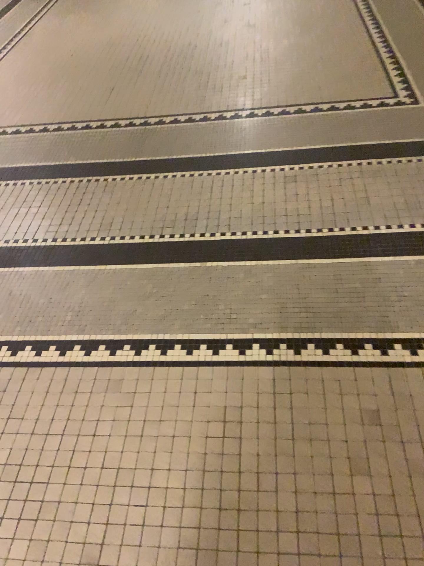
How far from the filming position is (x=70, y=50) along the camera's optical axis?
3455mm

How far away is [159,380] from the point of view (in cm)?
136

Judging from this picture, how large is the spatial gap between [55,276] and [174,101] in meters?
1.40

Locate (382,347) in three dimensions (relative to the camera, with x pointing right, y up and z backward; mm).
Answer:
(487, -199, -1336)

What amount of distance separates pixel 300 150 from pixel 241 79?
89cm

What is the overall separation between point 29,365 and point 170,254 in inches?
24.3

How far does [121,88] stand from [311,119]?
1.23 metres

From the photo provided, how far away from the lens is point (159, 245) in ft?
5.85

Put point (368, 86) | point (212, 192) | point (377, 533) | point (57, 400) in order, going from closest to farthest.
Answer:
point (377, 533), point (57, 400), point (212, 192), point (368, 86)

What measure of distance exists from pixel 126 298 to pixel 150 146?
3.30ft

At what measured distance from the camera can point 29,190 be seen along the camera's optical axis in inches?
86.6

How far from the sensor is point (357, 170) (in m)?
1.96

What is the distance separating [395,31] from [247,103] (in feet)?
4.07

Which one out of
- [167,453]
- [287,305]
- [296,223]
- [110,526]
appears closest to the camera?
[110,526]

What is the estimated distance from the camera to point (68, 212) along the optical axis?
202cm

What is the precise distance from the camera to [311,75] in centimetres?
268

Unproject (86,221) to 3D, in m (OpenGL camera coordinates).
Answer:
(-0.52, 0.23, -1.95)

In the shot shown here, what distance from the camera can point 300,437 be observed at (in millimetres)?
1190

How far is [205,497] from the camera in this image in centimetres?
111

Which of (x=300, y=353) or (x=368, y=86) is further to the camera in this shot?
(x=368, y=86)

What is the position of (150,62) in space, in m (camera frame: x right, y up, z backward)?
(-0.41, 1.44, -3.15)

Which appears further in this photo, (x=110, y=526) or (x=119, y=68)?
(x=119, y=68)

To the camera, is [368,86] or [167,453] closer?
[167,453]
